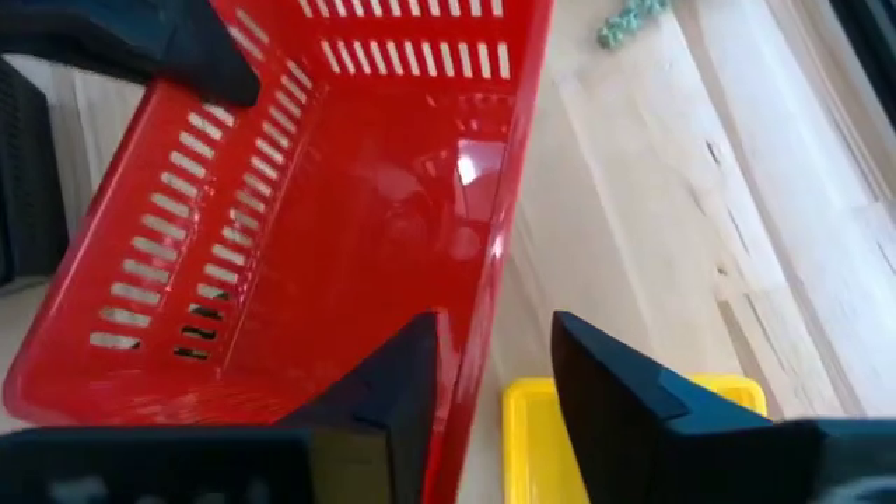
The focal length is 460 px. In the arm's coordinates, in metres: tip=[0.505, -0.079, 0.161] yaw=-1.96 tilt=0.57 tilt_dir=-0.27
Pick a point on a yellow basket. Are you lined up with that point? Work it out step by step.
Yellow basket: at (542, 478)
Spot straight below the gripper: (494, 341)
Offset right in the picture: about 0.026 m
Offset up in the picture: about -0.074 m
Picture right, in the arm's axes = (cos(yaw), sin(yaw)) = (cos(-1.96), sin(-1.96)) = (-0.379, -0.925)
Picture up, in the arm's axes = (-sin(yaw), cos(yaw)) = (0.925, -0.379)
Move = offset right * picture right + offset up * picture up = 0.026 * (-0.379, -0.925) + (-0.074) * (0.925, -0.379) = (-0.078, 0.004) m
Goal = tip + move = (0.505, -0.079) + (-0.078, 0.004) = (0.427, -0.075) m
Distance to move = sqrt((-0.078)^2 + 0.004^2) = 0.078 m
Lined up (within 0.02 m)? 0.078 >= 0.02, so no
